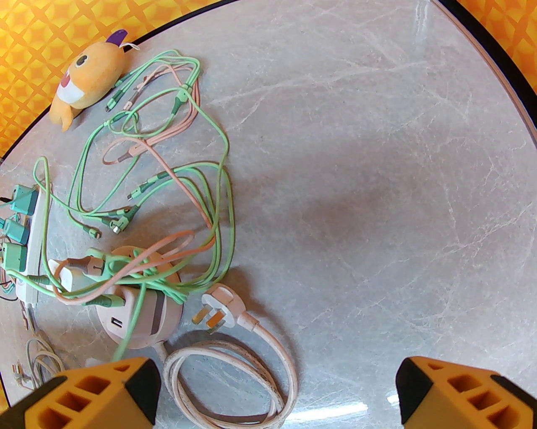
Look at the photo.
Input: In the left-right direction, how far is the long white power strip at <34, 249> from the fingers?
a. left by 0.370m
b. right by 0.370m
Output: a
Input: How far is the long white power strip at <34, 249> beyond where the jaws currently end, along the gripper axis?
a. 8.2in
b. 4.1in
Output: a
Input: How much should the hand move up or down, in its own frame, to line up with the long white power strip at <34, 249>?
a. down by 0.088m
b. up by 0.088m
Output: a
